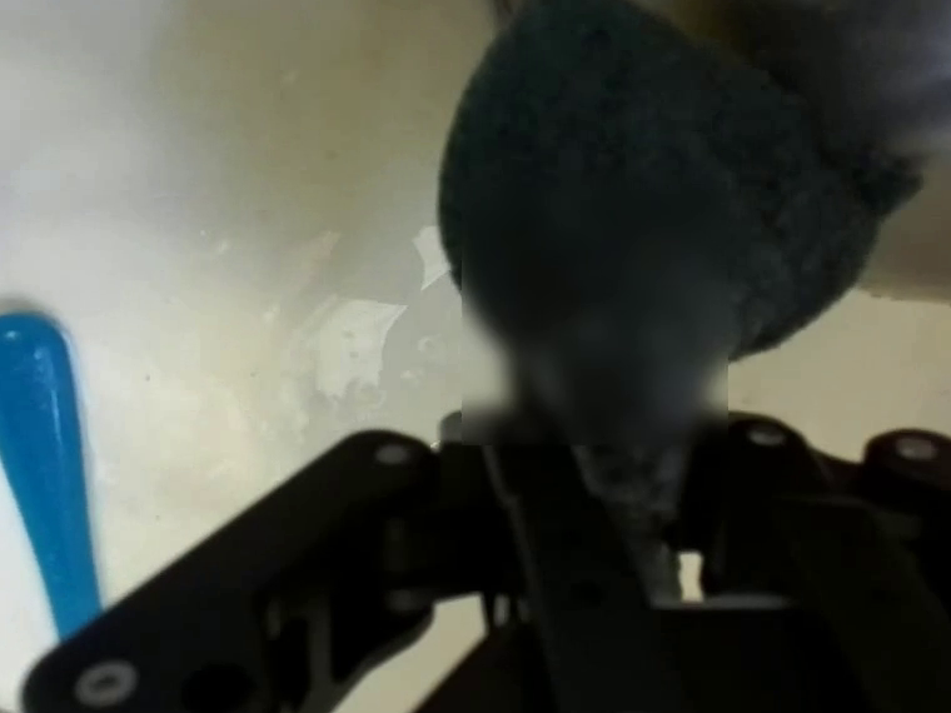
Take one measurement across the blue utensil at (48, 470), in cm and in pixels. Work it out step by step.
Actual size: about 2.0 cm
Opposite edges: (8, 483), (85, 460)
Size in the image = sqrt((85 - 8)^2 + (483 - 460)^2) = 80 px
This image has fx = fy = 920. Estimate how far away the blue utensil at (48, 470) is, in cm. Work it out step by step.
Depth = focal length * actual size / size in the image = 920 * 2.0 / 80 = 23.0 cm
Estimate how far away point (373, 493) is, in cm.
11.2
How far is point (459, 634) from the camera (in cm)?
27.5
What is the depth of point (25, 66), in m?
0.205
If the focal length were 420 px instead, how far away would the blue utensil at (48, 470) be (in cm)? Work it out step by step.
Depth = focal length * actual size / size in the image = 420 * 2.0 / 80 = 10.5 cm
